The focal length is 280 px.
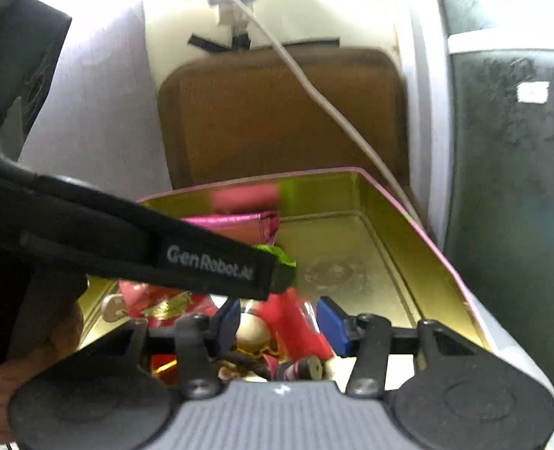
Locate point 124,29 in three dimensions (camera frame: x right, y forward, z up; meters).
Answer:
(-0.243, 0.316, 0.316)

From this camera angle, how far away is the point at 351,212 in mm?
361

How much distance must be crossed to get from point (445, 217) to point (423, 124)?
14.9 cm

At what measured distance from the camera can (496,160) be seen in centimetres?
25.0

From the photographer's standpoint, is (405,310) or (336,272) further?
(336,272)

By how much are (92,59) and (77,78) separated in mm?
43

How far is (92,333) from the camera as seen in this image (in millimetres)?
217

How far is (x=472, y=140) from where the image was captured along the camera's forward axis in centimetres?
28.8

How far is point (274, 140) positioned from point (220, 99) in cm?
9.9

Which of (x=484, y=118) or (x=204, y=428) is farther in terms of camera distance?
(x=484, y=118)

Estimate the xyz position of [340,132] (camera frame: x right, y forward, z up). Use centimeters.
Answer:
(9.5, 39.9, 14.0)

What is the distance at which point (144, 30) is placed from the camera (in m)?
0.323

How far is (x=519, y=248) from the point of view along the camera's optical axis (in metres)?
0.231

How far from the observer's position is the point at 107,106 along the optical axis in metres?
0.361

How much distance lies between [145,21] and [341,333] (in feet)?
1.580

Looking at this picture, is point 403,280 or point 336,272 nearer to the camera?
point 403,280

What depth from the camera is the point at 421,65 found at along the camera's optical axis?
0.333 m

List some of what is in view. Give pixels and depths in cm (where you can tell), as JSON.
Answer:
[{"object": "red packet", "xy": [295, 328]}, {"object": "tin", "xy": [407, 250], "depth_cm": 21.1}]
